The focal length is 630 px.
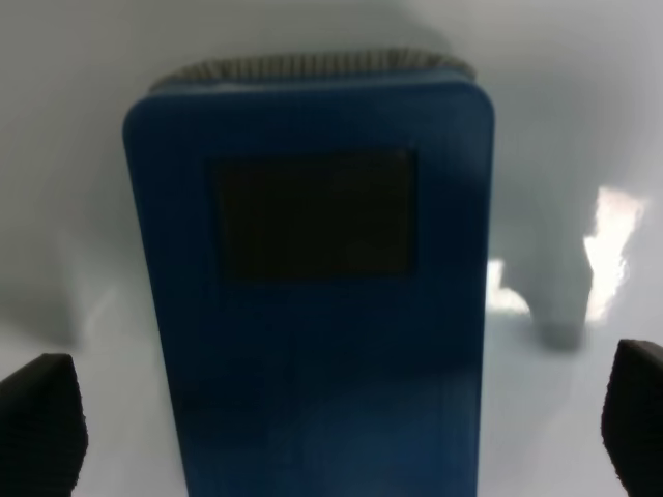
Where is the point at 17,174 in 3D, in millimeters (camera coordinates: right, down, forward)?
(-55, -13, 110)

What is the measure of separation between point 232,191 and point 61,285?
5.0 centimetres

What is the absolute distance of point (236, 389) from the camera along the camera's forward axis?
103 millimetres

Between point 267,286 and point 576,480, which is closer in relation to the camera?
point 267,286

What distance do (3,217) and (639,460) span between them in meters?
0.116

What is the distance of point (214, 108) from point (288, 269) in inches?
1.00

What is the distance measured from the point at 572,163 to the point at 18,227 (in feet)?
0.325

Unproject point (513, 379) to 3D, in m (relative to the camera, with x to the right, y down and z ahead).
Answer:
(0.037, 0.027, 0.130)

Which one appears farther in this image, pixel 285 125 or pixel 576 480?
pixel 576 480

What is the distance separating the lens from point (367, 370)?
0.331 feet

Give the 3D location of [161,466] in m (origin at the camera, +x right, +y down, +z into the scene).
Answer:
(-0.037, 0.047, 0.138)

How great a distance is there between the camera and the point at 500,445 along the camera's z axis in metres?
0.137

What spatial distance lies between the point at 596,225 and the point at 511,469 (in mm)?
58

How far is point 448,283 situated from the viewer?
0.095 m

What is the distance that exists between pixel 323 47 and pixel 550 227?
2.05 inches

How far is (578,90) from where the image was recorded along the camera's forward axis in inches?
4.18

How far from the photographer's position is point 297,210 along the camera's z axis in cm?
9.0

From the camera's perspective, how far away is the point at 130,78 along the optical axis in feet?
0.344

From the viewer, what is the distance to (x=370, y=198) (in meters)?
0.089

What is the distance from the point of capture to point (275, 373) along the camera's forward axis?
10.1 cm
